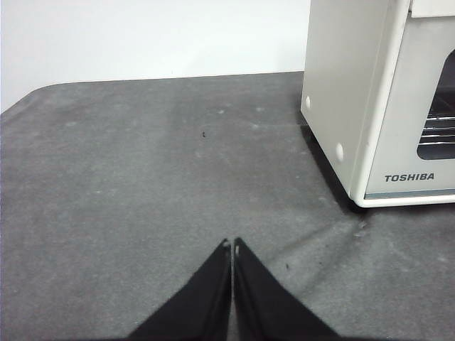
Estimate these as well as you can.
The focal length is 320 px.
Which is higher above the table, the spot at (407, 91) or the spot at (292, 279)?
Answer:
The spot at (407, 91)
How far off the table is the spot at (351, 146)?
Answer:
About 7.2 cm
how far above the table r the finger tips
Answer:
About 11.3 cm
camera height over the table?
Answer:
About 20.8 cm
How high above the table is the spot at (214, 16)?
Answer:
About 11.6 cm
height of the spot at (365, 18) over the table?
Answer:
About 16.9 cm
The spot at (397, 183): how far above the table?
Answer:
About 4.7 cm
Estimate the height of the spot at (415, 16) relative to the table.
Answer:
About 17.6 cm
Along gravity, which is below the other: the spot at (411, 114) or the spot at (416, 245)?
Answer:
The spot at (416, 245)
